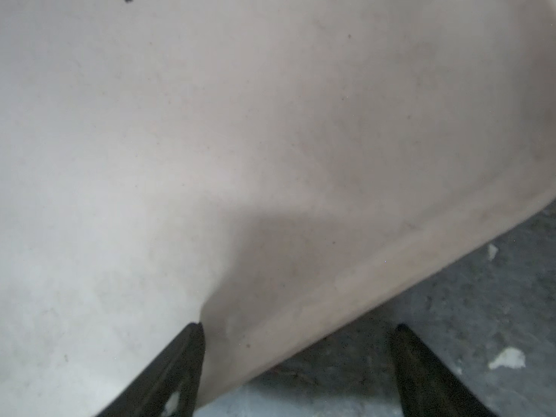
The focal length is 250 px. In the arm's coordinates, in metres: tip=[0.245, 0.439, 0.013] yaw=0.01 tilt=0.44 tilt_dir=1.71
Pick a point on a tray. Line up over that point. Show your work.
Tray: at (305, 120)
Spot straight below the gripper: (302, 335)
Offset right in the image ≈ 0.000 m
Offset up in the image ≈ 0.075 m
Image right, in the arm's axes = (cos(yaw), sin(yaw)) = (cos(0.01), sin(0.01)) = (1.000, 0.010)
Image up, in the arm's axes = (-sin(yaw), cos(yaw)) = (-0.010, 1.000)
Move = offset right * image right + offset up * image up = 0.000 * (1.000, 0.010) + 0.075 * (-0.010, 1.000) = (-0.001, 0.075) m
New position = tip + move = (0.245, 0.439) + (-0.001, 0.075) = (0.244, 0.514) m
Length of the move = sqrt((-0.001)^2 + 0.075^2) = 0.075 m
Lined up before the move (within 0.02 m)? 0.075 >= 0.02, so no
